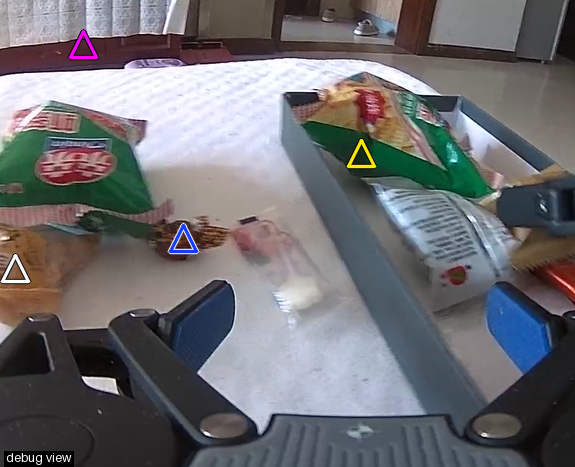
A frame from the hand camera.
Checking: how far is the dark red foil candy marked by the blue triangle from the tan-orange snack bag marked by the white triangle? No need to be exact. Straight line: 0.09m.
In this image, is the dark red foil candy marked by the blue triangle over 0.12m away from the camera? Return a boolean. true
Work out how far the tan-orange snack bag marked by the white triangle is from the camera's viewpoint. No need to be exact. Roughly 0.18m from the viewpoint.
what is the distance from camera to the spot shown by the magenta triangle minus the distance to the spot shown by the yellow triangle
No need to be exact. The spot shown by the magenta triangle is farther by 1.38m.
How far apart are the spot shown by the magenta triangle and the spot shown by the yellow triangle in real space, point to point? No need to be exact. About 1.80m apart.
